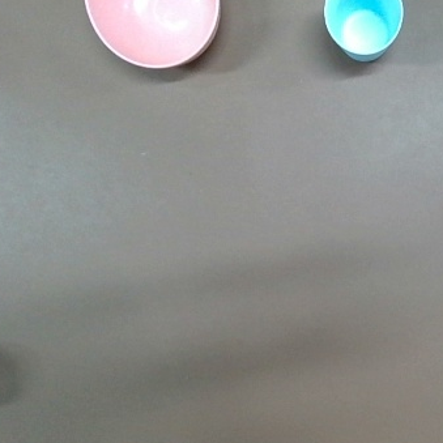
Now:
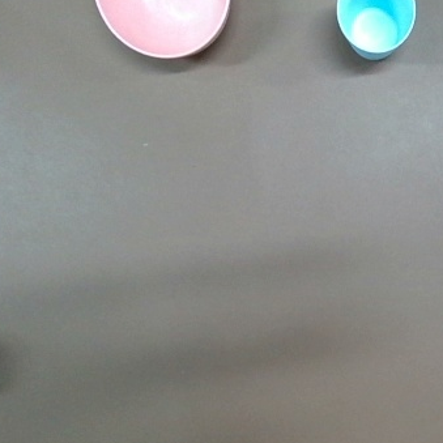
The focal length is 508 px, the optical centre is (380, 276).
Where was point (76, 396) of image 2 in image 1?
[83, 404]
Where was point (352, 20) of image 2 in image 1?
[341, 23]
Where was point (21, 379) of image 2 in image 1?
[30, 388]
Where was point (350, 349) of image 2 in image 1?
[352, 351]
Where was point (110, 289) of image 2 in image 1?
[113, 297]
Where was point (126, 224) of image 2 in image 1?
[126, 232]
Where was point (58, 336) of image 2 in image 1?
[64, 345]
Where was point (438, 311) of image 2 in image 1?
[438, 310]
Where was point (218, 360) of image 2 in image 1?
[221, 364]
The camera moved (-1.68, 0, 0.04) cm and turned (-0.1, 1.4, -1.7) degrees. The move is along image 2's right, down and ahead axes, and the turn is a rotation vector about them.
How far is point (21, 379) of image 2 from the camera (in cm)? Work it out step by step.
In image 1: (30, 388)
Lens distortion: too large to triangulate
Estimated depth ≈ 62.3 cm
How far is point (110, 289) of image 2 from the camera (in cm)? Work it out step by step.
In image 1: (113, 297)
Lens distortion: small
Without the rotation = (113, 297) rotated by (0.1, -1.4, 1.7) degrees = (96, 288)
Shift in x = 96 − 110 = -14 px
Pixels from centre = 96 − 380 = -284 px
Depth = (focal length × move right − pixels from centre × move ahead) / shift = (508 × (-1.68) − (-284) × 0.04) / (-14) = (-853.44 − (-11.36)) / (-14) = -842.08 / (-14) = 60.1 cm
